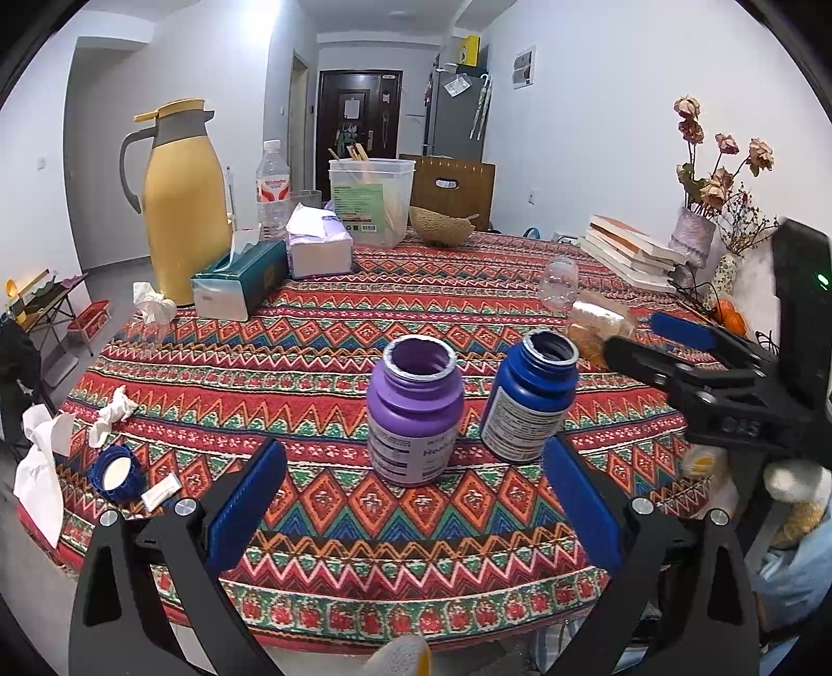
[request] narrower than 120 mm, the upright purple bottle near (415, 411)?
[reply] yes
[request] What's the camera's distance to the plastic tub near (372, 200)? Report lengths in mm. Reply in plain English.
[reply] The z-distance from the camera to the plastic tub near (372, 200) is 549 mm.
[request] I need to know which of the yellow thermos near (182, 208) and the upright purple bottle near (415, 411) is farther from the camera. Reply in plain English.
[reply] Of the yellow thermos near (182, 208) and the upright purple bottle near (415, 411), the more remote from the camera is the yellow thermos.
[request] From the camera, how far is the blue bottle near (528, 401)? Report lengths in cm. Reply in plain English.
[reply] The camera sees the blue bottle near (528, 401) at a depth of 20.2 cm.
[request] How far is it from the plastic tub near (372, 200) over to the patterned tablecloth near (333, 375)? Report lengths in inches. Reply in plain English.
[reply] A straight line from the plastic tub near (372, 200) to the patterned tablecloth near (333, 375) would be 15.2 in long.
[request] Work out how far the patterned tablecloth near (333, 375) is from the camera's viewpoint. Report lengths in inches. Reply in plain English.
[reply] The patterned tablecloth near (333, 375) has a depth from the camera of 12.1 in.
